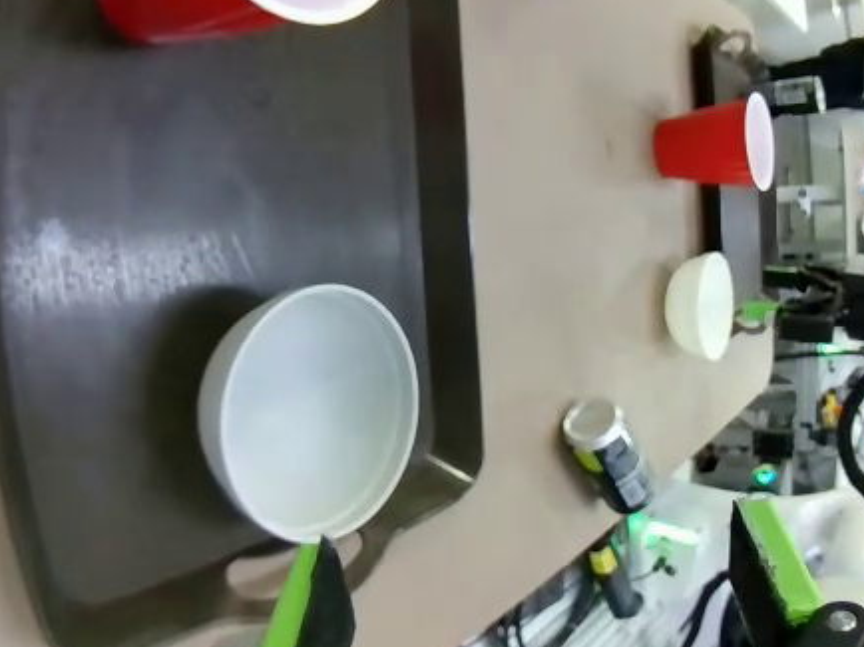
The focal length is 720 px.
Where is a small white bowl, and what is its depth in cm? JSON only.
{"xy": [699, 291], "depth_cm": 70.6}
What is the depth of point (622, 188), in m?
0.671
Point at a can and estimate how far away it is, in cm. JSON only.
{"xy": [594, 425], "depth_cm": 56.5}
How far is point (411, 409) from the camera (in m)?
0.345
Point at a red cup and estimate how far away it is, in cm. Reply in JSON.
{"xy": [709, 146], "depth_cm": 69.0}
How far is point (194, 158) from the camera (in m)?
0.302
